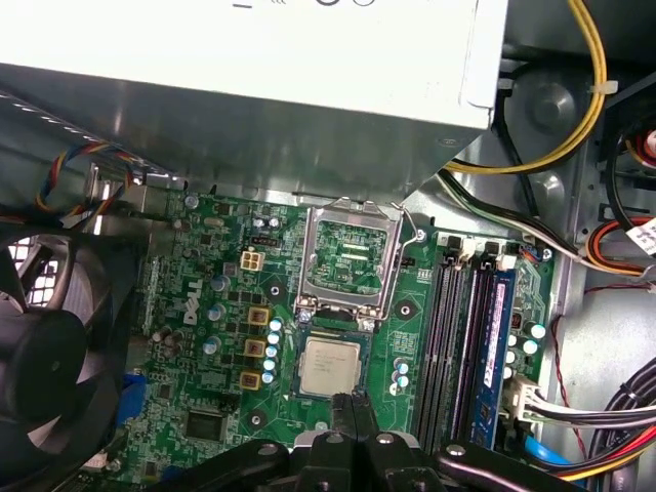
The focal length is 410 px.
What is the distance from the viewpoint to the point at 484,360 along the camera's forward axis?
217 millimetres

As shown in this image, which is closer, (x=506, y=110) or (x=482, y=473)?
(x=482, y=473)

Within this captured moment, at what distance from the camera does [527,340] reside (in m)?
0.22

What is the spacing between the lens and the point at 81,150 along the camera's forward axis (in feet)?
0.52

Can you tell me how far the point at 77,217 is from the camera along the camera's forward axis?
182 mm

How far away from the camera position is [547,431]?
23.8 cm

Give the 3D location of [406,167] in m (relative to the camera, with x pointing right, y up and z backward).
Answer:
(0.027, 0.028, -0.138)

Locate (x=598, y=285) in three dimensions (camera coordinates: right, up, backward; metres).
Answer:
(0.161, -0.021, -0.240)

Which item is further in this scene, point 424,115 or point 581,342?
point 581,342

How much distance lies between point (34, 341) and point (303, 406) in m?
0.14

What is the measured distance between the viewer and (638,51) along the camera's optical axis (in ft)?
0.71

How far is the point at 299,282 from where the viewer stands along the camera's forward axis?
0.23m

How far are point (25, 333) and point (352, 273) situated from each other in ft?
0.50

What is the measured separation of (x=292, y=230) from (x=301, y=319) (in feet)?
0.17

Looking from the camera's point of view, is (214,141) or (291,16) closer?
(291,16)

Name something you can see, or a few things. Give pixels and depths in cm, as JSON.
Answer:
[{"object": "power supply", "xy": [257, 62], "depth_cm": 9.2}, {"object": "fan", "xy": [51, 350], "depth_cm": 13.5}, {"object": "motherboard", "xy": [206, 309], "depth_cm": 23.4}, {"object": "cpu", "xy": [330, 365], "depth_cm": 22.7}]

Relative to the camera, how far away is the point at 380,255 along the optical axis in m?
0.23

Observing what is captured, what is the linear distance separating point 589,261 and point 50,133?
0.26m
